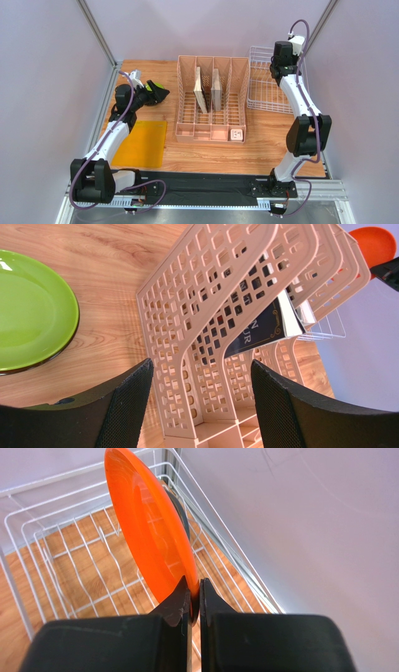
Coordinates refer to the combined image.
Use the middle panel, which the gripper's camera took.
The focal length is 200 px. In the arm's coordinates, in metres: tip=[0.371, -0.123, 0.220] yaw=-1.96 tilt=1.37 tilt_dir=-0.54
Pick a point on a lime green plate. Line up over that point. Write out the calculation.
Lime green plate: pixel (33, 308)
Where the gripper would land: (121, 397)
Error right in the picture ≈ -0.135 m
Error up in the picture ≈ 0.096 m
Picture right, in the arm's axes = (cos(yaw), sin(yaw)) = (cos(-1.96), sin(-1.96)) = (-0.379, -0.925)
Picture up, in the arm's axes = (-sin(yaw), cos(yaw)) = (0.925, -0.379)
Move = error right × picture right + error up × picture up = -0.135 × (-0.379, -0.925) + 0.096 × (0.925, -0.379) = (0.140, 0.088) m
New position = tip + move = (0.371, -0.123) + (0.140, 0.088) = (0.511, -0.035) m
Length of the move = √(0.140² + 0.088²) = 0.165 m
Already lined up (within 0.02 m)? 0.165 ≥ 0.02, so no
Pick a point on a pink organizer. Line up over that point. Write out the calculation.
Pink organizer: pixel (210, 317)
Where the gripper would land: (121, 397)
Error right in the picture ≈ 0.036 m
Error up in the picture ≈ 0.069 m
Picture right, in the arm's axes = (cos(yaw), sin(yaw)) = (cos(-1.96), sin(-1.96)) = (-0.379, -0.925)
Picture up, in the arm's axes = (-sin(yaw), cos(yaw)) = (0.925, -0.379)
Move = error right × picture right + error up × picture up = 0.036 × (-0.379, -0.925) + 0.069 × (0.925, -0.379) = (0.050, -0.059) m
New position = tip + move = (0.371, -0.123) + (0.050, -0.059) = (0.421, -0.182) m
Length of the move = √(0.050² + (-0.059)²) = 0.077 m
Already lined up (within 0.02 m)? 0.077 ≥ 0.02, so no
